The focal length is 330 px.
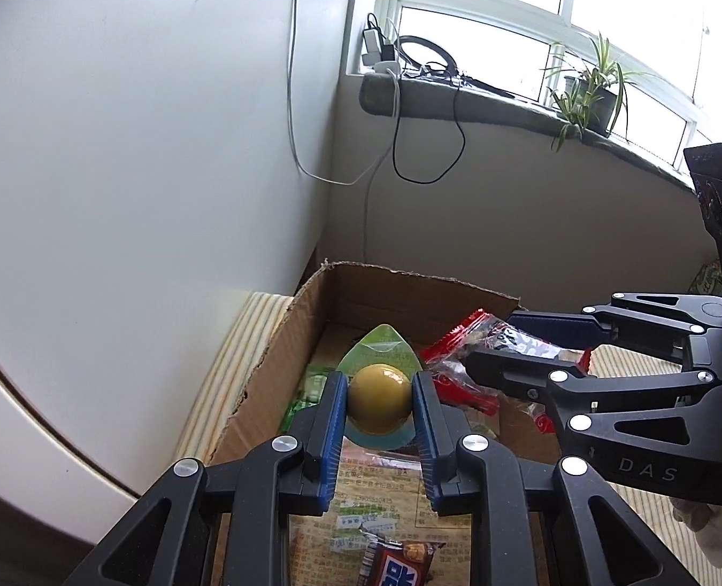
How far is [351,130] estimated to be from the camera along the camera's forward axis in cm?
56.6

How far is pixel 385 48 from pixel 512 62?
0.814 metres

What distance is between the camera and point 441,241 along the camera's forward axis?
2.215 feet

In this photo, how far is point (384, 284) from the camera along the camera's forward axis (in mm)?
261

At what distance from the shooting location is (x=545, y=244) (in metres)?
0.641

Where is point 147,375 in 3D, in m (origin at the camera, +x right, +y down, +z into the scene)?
(-0.129, 0.049, 0.164)

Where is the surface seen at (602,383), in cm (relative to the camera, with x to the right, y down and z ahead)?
(8.2, 3.1, 8.7)

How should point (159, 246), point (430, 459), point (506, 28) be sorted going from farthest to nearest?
point (506, 28) → point (159, 246) → point (430, 459)

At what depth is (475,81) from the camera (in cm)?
95.3

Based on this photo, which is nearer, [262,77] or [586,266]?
[262,77]

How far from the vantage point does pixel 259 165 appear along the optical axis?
29.0cm

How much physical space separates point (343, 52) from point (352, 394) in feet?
1.969

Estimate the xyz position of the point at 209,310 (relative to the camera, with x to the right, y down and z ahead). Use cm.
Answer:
(-12.0, 1.3, 24.3)

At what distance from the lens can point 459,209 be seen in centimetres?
63.0

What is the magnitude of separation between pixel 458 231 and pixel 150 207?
60.4 cm

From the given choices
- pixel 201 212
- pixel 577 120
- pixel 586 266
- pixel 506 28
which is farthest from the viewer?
pixel 506 28

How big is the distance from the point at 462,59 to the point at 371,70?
0.750 meters

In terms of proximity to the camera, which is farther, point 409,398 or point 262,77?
point 262,77

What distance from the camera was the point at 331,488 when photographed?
0.073 meters

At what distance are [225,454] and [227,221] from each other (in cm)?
18.2

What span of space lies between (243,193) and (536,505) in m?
0.292

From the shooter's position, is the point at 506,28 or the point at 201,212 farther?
the point at 506,28

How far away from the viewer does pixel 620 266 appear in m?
0.640
